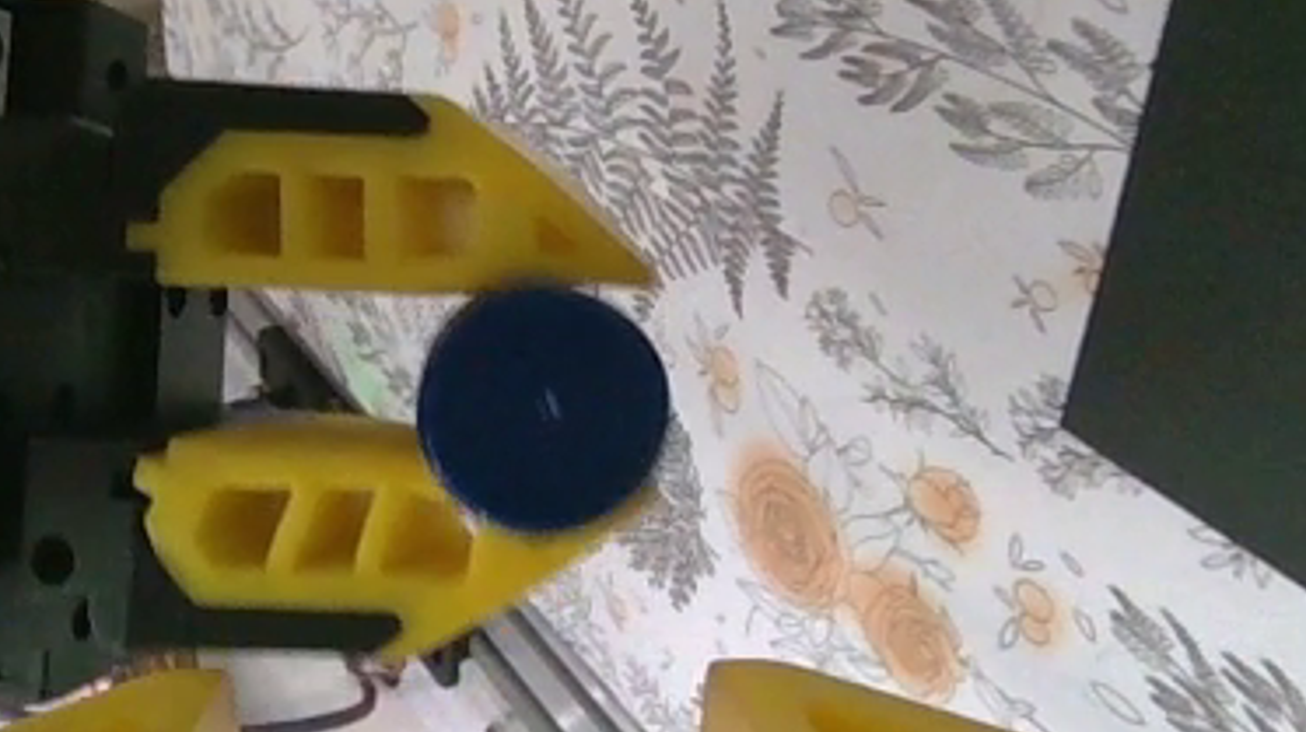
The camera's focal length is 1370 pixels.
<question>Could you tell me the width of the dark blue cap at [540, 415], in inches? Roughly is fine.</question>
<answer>Roughly 1 inch.</answer>
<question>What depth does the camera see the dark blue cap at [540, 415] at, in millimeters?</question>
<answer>Roughly 133 millimeters.</answer>
